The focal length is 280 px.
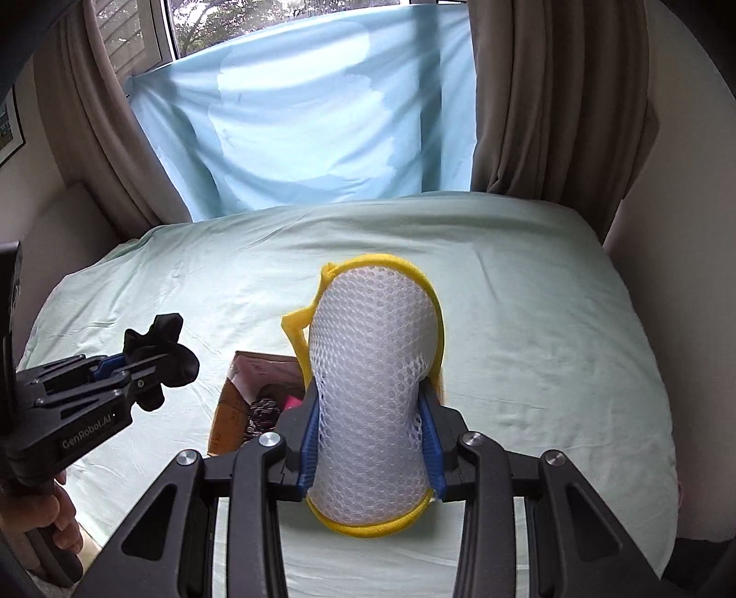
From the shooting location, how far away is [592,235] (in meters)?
0.58

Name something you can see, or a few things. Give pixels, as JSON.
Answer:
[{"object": "mesh sponge", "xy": [375, 345]}]

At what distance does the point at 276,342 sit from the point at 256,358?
4.69 inches

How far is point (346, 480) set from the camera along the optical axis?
0.09 m

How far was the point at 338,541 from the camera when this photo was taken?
30.2 centimetres

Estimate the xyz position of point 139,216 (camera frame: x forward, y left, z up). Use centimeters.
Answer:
(82.8, 93.6, 39.8)

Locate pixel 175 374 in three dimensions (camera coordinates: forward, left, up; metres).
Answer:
(0.167, 0.139, -0.044)

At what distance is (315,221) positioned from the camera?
2.245 feet

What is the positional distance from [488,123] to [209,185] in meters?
1.05

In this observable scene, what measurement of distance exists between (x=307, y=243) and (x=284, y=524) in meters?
0.60

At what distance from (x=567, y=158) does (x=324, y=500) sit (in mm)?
957

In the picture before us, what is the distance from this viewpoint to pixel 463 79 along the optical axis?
0.60 metres

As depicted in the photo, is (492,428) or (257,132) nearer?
(492,428)

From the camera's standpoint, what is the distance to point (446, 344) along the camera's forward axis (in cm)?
48.0

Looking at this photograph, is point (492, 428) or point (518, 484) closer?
point (518, 484)

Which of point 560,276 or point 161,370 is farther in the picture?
point 560,276

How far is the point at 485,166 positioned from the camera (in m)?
0.66

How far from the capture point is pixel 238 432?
1.240ft
